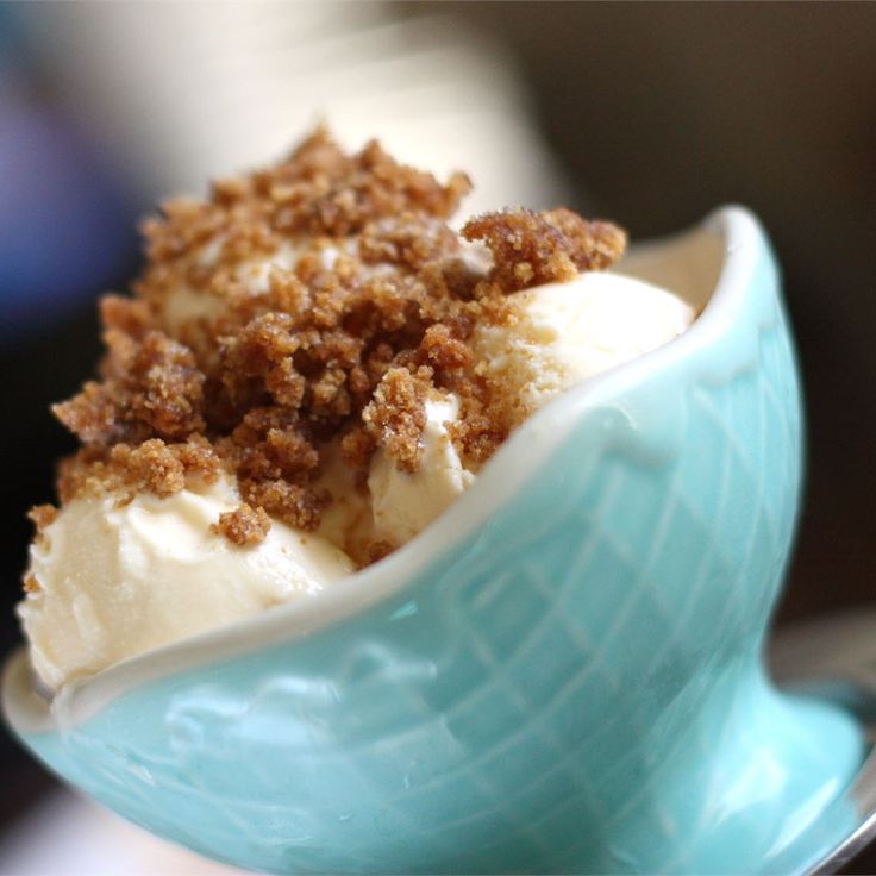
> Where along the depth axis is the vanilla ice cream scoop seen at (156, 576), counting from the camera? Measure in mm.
225
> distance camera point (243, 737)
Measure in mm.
218
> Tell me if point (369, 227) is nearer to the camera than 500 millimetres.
yep
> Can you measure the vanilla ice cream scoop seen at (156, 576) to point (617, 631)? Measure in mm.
65
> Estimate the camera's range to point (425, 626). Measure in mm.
209
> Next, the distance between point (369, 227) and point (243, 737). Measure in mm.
89
